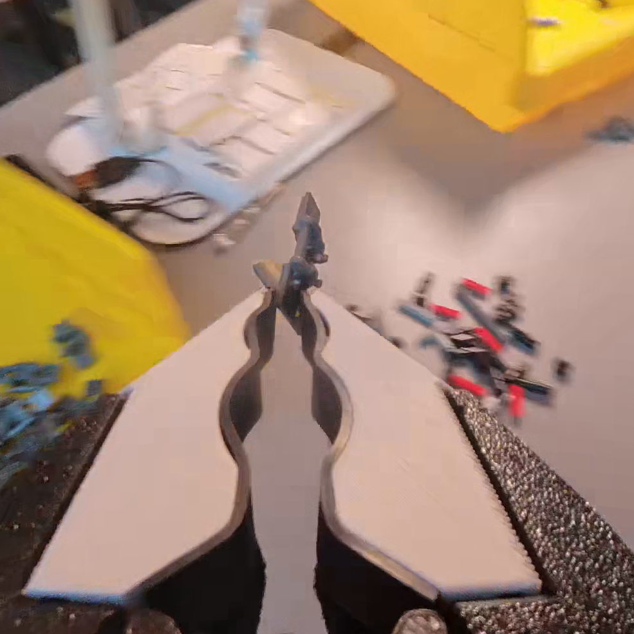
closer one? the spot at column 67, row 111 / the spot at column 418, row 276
the spot at column 418, row 276
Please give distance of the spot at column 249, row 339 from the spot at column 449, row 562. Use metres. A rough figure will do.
0.06 m
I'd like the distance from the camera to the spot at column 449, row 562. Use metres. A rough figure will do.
0.07 m
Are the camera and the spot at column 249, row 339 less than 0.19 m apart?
yes
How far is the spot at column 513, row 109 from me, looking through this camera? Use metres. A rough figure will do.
0.34 m
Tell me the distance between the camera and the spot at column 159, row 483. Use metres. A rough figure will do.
0.08 m
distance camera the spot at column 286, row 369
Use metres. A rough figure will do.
0.27 m
